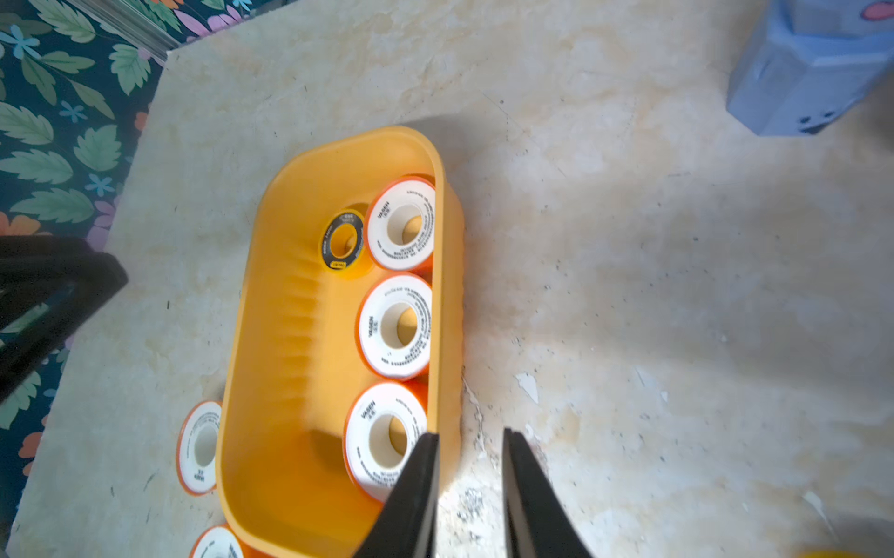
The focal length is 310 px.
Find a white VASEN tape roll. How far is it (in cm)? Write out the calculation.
Pixel: (374, 461)
Edge pixels: (352, 481), (410, 382)
Size in pixels = √((410 − 352)² + (481 − 382)²) = 115 px
True size ≈ 7.3 cm
Distance = focal length × true size ÷ size in pixels = 310 × 7.3 ÷ 115 = 19.7 cm
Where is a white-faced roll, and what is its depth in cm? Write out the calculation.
Pixel: (402, 210)
Edge pixels: (399, 270), (401, 179)
Size in pixels = √((401 − 399)² + (270 − 179)²) = 91 px
True size ≈ 6.7 cm
Distance = focal length × true size ÷ size in pixels = 310 × 6.7 ÷ 91 = 22.8 cm
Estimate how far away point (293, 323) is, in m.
0.256
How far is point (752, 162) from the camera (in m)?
0.187
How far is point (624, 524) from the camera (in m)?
0.174
